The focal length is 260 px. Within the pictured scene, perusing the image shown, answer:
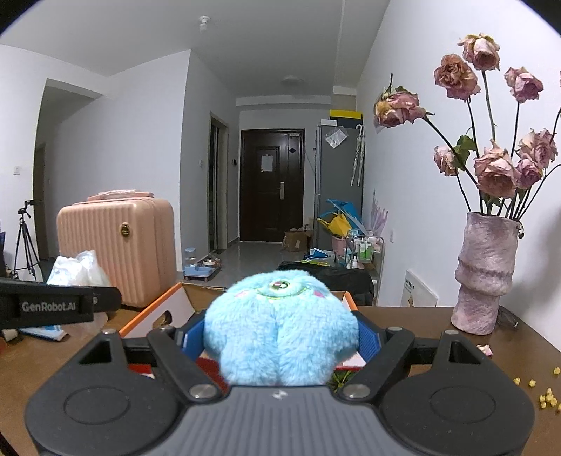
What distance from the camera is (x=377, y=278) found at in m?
2.022

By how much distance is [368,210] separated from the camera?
8.278ft

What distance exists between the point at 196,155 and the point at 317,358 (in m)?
3.281

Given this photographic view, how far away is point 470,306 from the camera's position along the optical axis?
1.367 ft

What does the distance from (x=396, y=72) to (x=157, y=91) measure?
8.279ft

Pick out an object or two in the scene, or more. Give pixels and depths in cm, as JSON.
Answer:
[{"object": "bag", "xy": [79, 268], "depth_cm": 14.6}, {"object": "plush toy", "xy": [281, 337], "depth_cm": 11.1}]

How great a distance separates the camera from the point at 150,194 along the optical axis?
53.8 centimetres

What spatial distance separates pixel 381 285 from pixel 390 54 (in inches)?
73.04

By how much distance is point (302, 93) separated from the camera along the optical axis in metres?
3.830

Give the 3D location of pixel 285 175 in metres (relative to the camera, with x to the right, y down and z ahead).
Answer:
(0.071, -1.419, 4.668)

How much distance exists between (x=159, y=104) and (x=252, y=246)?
284.2 centimetres

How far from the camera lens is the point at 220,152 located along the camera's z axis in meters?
3.893

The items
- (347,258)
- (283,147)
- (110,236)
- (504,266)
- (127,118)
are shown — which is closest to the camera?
(504,266)

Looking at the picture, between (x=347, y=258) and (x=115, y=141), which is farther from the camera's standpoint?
(x=115, y=141)

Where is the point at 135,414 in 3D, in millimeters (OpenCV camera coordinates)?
(-31, 35, 42)

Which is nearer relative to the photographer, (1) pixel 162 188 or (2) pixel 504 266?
(2) pixel 504 266

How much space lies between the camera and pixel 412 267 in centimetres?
133.7

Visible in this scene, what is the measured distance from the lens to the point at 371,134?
7.717ft
